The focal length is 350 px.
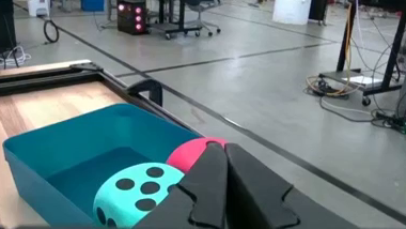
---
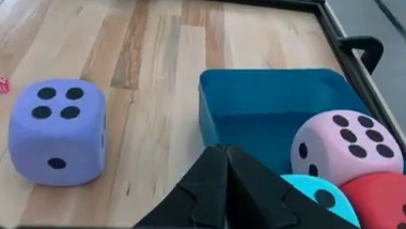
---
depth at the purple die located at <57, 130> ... 0.30 m.
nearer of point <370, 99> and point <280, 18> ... Point <370, 99>.
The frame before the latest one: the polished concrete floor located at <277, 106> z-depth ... 2.90 m.
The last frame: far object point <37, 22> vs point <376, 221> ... Point <37, 22>.
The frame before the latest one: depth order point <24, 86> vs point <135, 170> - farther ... Point <24, 86>.
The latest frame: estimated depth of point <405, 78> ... 2.09 m.
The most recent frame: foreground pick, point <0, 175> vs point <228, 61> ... Point <0, 175>.
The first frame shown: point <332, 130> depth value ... 2.57 m.
